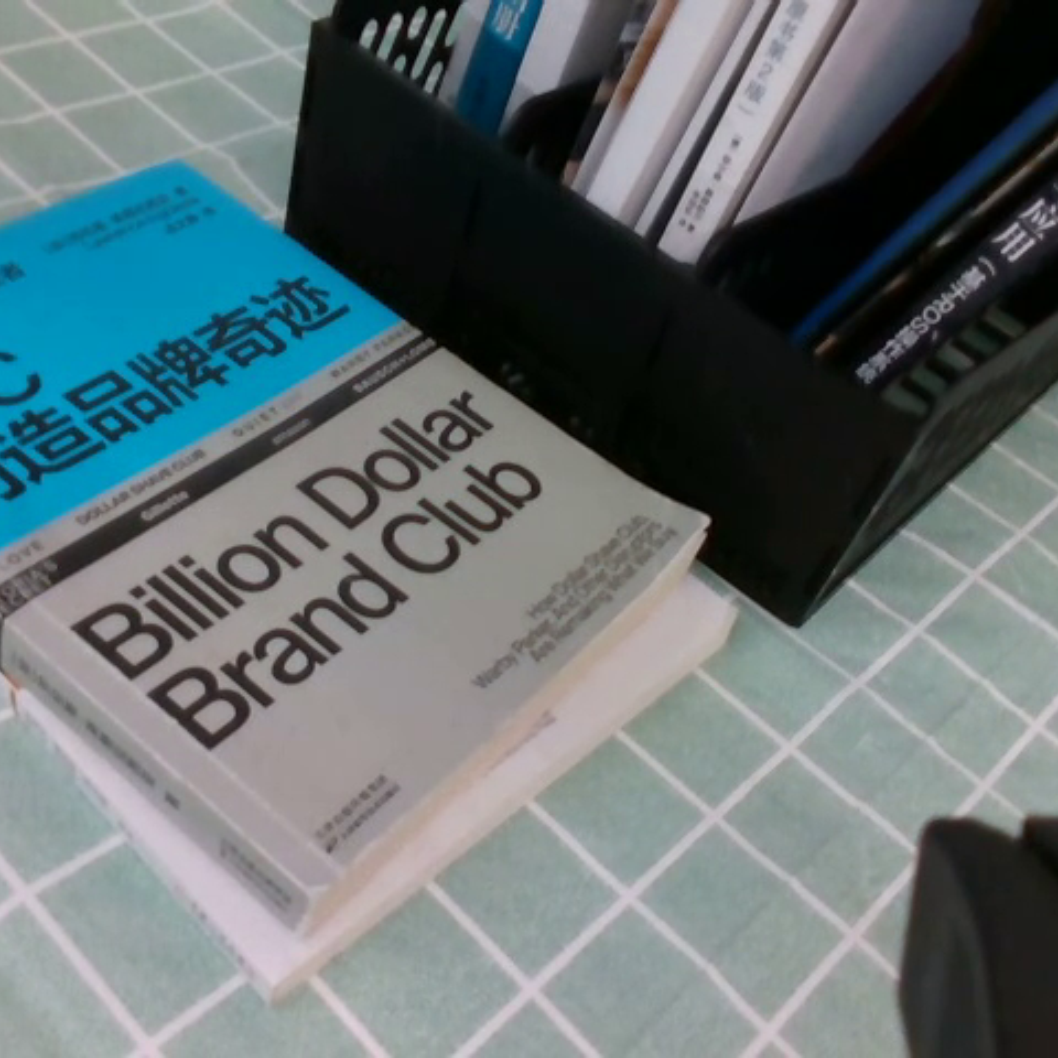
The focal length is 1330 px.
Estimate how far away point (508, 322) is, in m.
0.415
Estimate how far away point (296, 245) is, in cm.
42.4
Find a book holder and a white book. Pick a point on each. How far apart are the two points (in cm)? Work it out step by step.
Book holder: pixel (664, 362), depth ≈ 37.9 cm
White book: pixel (796, 42), depth ≈ 34.7 cm
Gap across the image ≈ 8.3 cm
Depth gap = 37.9 - 34.7 = 3.2 cm
Straight-line distance = √(gap across the image² + depth gap²) = √(8.3² + 3.2²) = 8.9 cm
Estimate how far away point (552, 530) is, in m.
0.364
